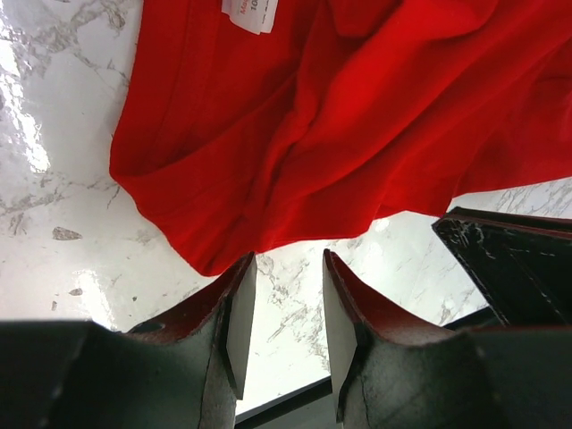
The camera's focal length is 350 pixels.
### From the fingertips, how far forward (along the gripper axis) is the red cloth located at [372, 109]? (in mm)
59

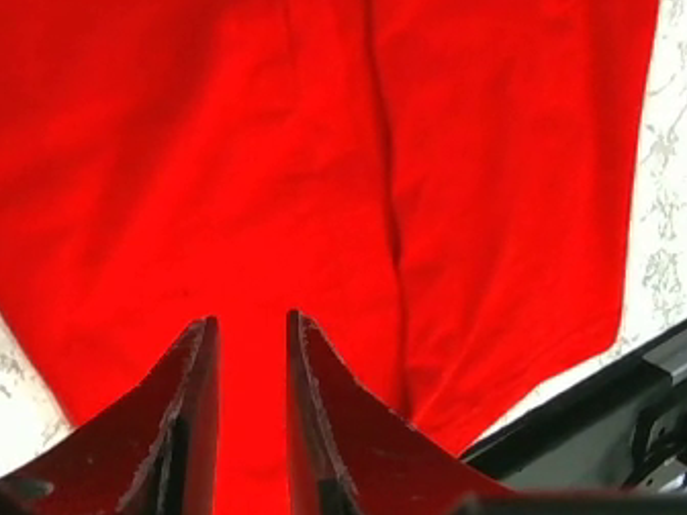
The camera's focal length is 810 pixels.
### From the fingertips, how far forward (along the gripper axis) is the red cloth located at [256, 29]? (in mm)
93

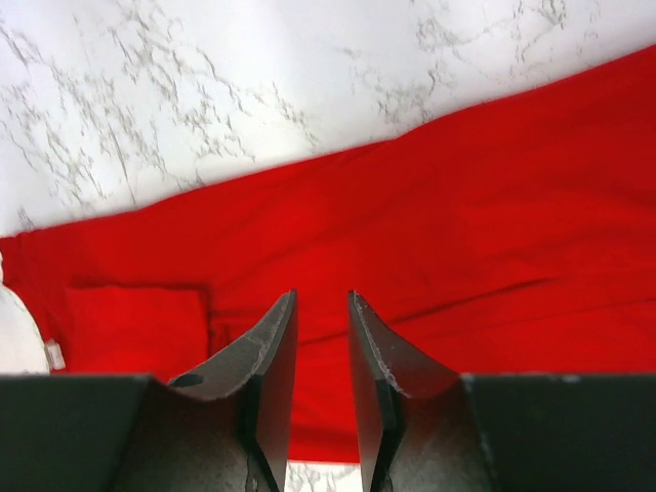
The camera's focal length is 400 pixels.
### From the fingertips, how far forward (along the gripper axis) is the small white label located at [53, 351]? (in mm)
103

